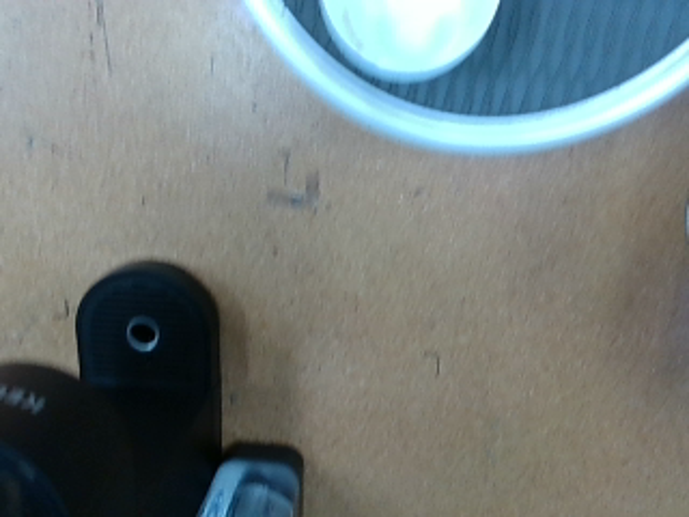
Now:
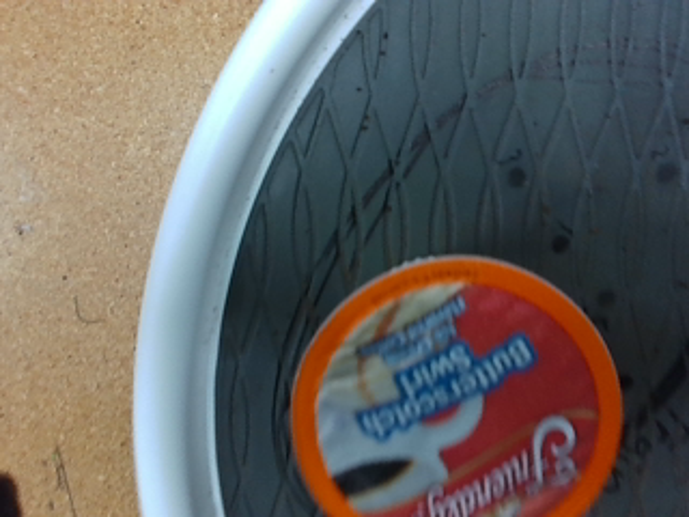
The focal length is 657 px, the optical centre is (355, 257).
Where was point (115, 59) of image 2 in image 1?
out of view
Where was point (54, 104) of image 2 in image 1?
out of view
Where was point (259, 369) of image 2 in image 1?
out of view
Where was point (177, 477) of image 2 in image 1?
out of view
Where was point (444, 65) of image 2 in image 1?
out of view
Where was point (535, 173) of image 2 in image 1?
out of view
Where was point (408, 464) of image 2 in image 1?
out of view
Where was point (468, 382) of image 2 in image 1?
out of view
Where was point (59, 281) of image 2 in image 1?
out of view
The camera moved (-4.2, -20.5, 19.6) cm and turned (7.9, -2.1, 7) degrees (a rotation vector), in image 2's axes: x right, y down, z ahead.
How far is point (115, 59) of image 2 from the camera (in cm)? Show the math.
In image 1: out of view, so can't triangulate
Depth ≈ 31.8 cm
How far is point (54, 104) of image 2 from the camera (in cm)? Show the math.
In image 1: out of view, so can't triangulate
Depth ≈ 32.4 cm
